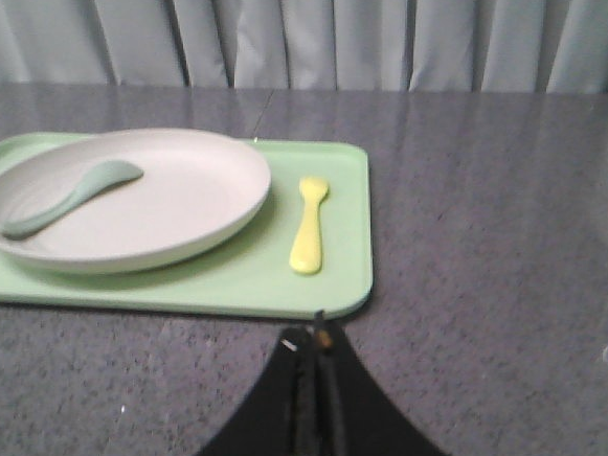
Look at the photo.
**Pixel (370,140) nearer to the lens than pixel (235,264)? True or false?**
False.

**Depth reading at pixel (482,300)?**
Roughly 0.334 m from the viewpoint.

**What's the distance from my viewpoint to pixel (87,424)?**
I'd estimate 0.256 m.

**How far into the scene is pixel (67,430), counting from the camera?**
Its depth is about 0.253 m.

**Which lies at a shorter distance from the camera: pixel (350,88) or pixel (390,181)?**
Pretty sure it's pixel (390,181).

**Between pixel (235,264) and pixel (482,300), what's the distance?**
Best guess: 0.168 m.

**Kindly provide the distance between pixel (67,430) and pixel (390,181).**
Somewhere around 0.332 m.

